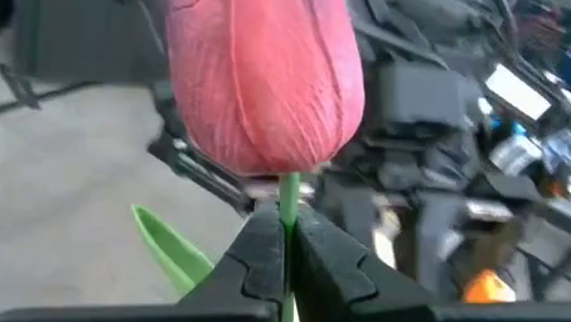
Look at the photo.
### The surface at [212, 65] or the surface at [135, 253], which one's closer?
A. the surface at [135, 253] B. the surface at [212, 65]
B

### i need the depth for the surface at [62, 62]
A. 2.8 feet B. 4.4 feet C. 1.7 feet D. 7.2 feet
D

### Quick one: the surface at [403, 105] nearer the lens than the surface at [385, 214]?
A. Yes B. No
A

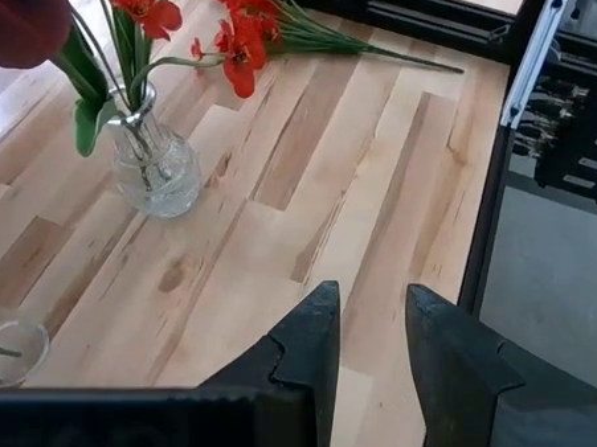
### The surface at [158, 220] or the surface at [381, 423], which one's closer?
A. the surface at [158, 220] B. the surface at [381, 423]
B

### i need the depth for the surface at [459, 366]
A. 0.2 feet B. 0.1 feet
A

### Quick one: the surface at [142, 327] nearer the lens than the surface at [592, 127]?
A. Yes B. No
A

